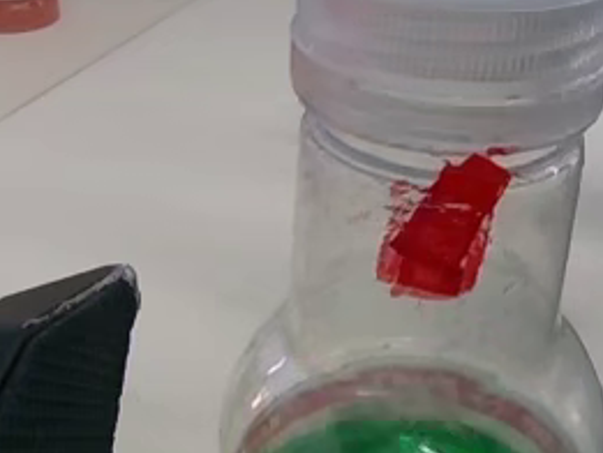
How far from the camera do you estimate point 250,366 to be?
14.9 cm

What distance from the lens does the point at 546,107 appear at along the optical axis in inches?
4.03

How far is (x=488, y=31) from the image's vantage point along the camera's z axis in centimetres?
9.7

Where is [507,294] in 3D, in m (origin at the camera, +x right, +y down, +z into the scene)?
(0.027, 0.009, 0.121)

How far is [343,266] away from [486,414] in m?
0.031

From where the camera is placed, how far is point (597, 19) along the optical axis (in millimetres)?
101

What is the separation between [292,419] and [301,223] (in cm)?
3.1

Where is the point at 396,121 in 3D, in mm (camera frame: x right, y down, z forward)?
(11, -12, 103)

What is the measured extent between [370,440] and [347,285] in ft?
0.081

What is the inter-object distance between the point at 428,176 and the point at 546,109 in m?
0.016

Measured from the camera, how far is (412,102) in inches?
3.99

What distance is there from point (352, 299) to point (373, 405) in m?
0.017

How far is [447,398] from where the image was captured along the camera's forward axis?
130 mm

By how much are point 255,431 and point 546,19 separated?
0.255 feet

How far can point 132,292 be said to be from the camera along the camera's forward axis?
0.096 meters

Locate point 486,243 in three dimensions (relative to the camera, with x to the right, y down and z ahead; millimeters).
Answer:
(23, 2, 113)

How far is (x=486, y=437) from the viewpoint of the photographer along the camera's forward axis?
131 mm

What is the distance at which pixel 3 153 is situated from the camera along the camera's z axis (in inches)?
18.87
